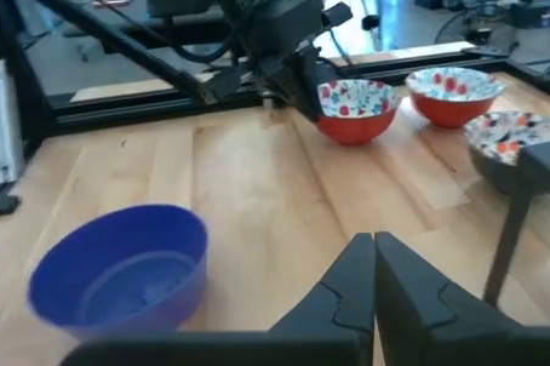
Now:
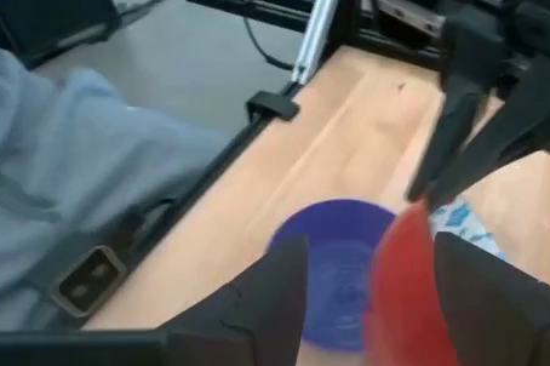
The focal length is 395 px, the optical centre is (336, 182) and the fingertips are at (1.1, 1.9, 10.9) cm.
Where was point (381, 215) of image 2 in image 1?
[148, 212]
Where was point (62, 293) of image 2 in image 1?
out of view
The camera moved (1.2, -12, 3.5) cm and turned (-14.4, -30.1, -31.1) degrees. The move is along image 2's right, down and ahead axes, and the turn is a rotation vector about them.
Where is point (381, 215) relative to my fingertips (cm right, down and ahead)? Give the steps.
Same point in image 1: (148, 212)
Lens distortion: small
With the camera's turn undone = (148, 212) rotated by (14.4, 30.1, 31.1) degrees = (394, 74)
Shift in y = 74 - 215 = -141 px
Pixels from centre = 74 - 182 = -108 px
Depth = (focal length · move down - pixels from centre · move ahead) / shift = (395 · (-12) - (-108) · 3.5) / (-141) = (-4740 - (-378)) / (-141) = -4362 / (-141) = 30.9 cm
Right of the camera = (x - centre x) · depth / focal length = (381 - 336) · 30.9 / 395 = 3.5 cm
Down from the camera = (y - centre y) · depth / focal length = (215 - 182) · 30.9 / 395 = 2.6 cm
From the fingertips = (right, down, depth) - fingertips = (3.5, 2.6, 30.9) - (1.1, 1.9, 10.9) = (2.4, 0.7, 20.0) cm
Between the fingers? no
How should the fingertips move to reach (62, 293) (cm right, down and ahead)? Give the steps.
Same point in image 1: out of view, so can't triangulate
Depth ≈ 26.1 cm
Right of the camera ≈ -18.3 cm
Down from the camera ≈ 7.4 cm
From the fingertips = (right, down, depth) - fingertips = (-18.3, 7.4, 26.1) - (1.1, 1.9, 10.9) = (-19.4, 5.5, 15.2) cm
Between the fingers? no
